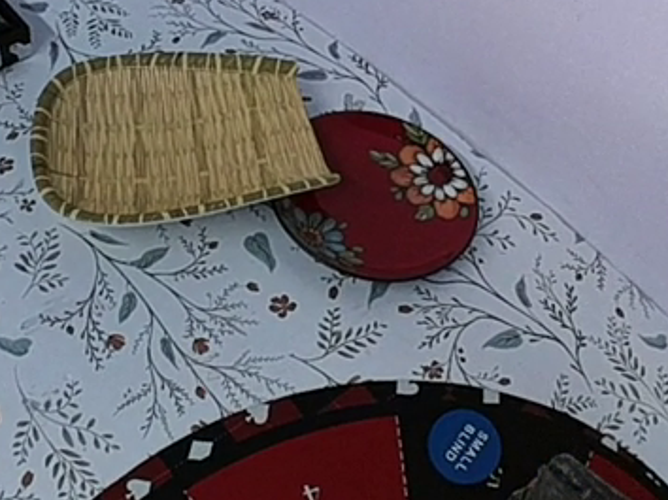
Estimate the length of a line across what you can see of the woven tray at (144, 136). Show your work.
True size ≈ 20.5 cm
Edge pixels: (30, 156), (302, 111)
Apparent size = √((302 − 30)² + (156 − 111)²) = 276 px
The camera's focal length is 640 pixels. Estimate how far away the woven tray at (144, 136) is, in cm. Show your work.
Distance = focal length × true size ÷ apparent size = 640 × 20.5 ÷ 276 = 47.5 cm
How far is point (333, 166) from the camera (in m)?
0.482
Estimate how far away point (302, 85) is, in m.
0.554
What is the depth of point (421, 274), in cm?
41.4
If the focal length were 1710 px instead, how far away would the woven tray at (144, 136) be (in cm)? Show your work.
Distance = focal length × true size ÷ apparent size = 1710 × 20.5 ÷ 276 = 127.0 cm
